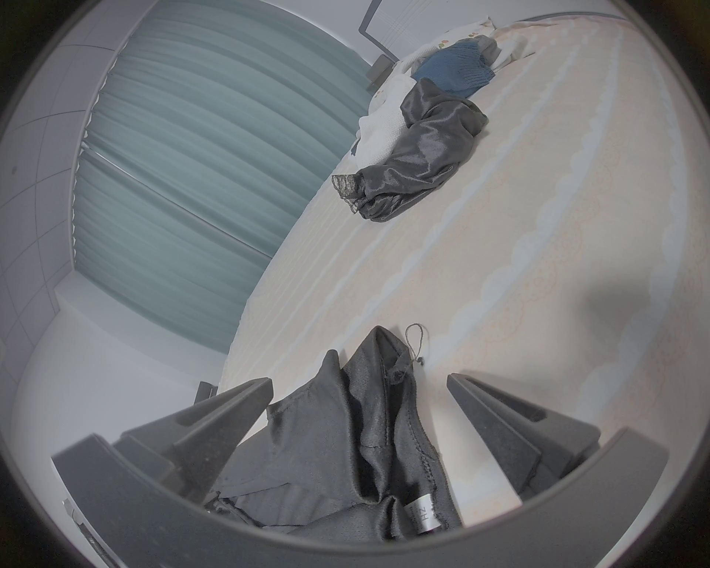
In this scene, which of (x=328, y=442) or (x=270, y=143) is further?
(x=270, y=143)

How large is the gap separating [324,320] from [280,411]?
0.411 ft

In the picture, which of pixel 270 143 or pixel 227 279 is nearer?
pixel 270 143

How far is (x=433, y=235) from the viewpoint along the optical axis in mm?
162

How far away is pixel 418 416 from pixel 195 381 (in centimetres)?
273.4

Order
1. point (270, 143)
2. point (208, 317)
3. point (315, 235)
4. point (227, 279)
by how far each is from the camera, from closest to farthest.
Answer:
point (315, 235), point (270, 143), point (227, 279), point (208, 317)

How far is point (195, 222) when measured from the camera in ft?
4.154

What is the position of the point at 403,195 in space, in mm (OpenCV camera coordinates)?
(60, -107, 216)

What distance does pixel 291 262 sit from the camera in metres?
0.614

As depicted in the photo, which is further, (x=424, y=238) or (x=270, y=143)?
(x=270, y=143)

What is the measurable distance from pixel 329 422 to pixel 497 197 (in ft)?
0.731

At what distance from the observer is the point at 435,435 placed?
86 mm

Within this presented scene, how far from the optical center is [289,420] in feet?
0.579

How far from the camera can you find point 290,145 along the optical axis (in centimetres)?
115.4

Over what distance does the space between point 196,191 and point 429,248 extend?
1.777 metres

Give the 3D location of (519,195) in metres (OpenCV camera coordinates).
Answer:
(0.120, -0.065, 0.104)

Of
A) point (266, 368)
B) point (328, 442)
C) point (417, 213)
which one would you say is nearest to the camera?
point (328, 442)

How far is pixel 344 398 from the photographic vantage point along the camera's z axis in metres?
0.131

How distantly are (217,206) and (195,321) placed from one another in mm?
1391

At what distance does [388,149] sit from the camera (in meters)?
0.220

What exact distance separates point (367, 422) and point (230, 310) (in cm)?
217.0

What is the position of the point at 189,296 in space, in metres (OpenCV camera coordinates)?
(-1.716, 0.125, 1.605)

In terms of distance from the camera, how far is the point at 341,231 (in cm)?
35.8
